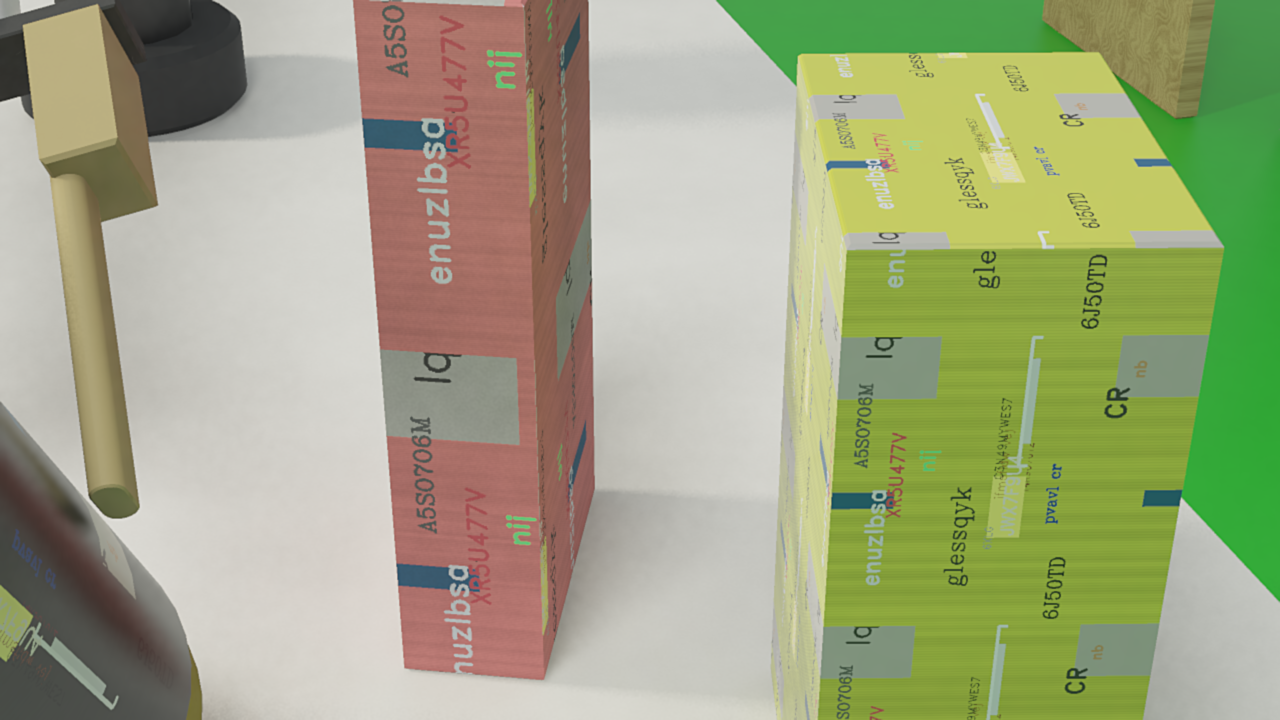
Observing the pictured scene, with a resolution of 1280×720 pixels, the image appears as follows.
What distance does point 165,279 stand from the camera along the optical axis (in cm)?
69.2

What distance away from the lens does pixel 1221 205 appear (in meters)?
2.289

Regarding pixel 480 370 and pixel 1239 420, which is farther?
pixel 1239 420

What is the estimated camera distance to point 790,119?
824 mm

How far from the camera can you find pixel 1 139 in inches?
31.66

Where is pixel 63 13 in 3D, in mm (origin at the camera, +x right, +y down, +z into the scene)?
(-133, -80, 436)

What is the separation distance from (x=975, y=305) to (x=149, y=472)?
1.064 ft

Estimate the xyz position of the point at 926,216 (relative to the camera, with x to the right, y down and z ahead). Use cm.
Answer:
(5.2, -2.6, 34.1)

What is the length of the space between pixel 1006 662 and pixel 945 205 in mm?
96

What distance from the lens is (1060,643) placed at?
37.6 cm

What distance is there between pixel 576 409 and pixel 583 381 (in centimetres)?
1.3

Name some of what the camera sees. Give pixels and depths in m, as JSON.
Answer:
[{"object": "box", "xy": [981, 390], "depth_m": 0.346}]

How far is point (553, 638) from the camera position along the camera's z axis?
19.91 inches

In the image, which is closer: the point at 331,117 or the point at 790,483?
the point at 790,483

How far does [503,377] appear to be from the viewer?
44.9 cm

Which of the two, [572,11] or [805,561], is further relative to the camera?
[572,11]

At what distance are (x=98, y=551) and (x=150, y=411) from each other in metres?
0.242

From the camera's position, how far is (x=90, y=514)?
383 millimetres
